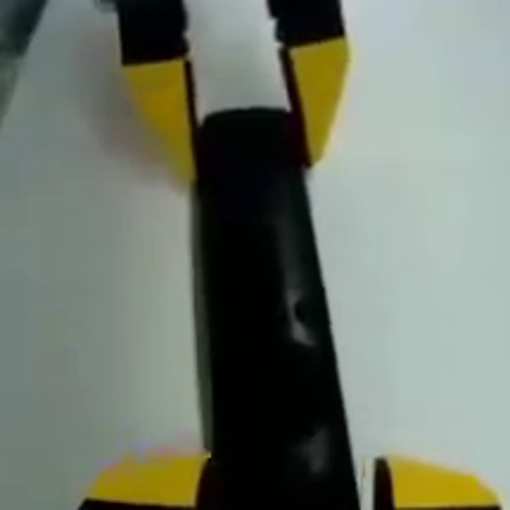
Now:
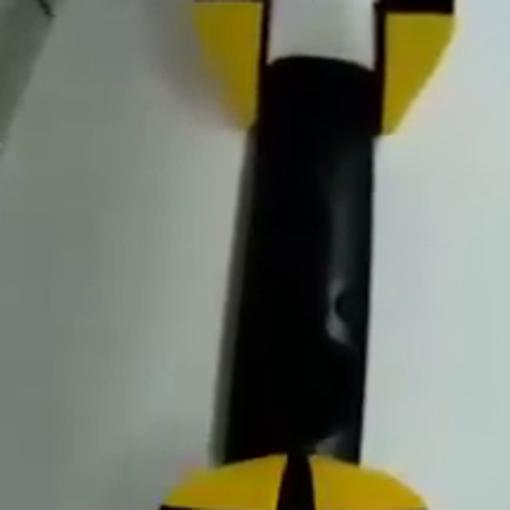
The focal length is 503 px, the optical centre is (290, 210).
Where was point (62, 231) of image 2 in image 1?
[36, 308]
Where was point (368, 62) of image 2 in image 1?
[285, 104]
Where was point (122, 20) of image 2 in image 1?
[62, 116]
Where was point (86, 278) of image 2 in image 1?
[65, 346]
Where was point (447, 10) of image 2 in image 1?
[339, 34]
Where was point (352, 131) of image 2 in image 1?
[282, 165]
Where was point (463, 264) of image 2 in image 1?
[413, 264]
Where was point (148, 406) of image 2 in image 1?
[143, 455]
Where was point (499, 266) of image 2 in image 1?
[448, 259]
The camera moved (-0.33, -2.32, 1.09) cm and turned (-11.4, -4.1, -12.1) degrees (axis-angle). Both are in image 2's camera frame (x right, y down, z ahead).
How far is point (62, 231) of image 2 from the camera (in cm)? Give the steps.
Match in image 1: (36, 308)
Lens distortion: too large to triangulate
Estimated depth ≈ 15.5 cm
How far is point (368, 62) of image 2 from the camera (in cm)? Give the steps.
Match in image 1: (285, 104)
Lens distortion: too large to triangulate
Estimated depth ≈ 18.4 cm
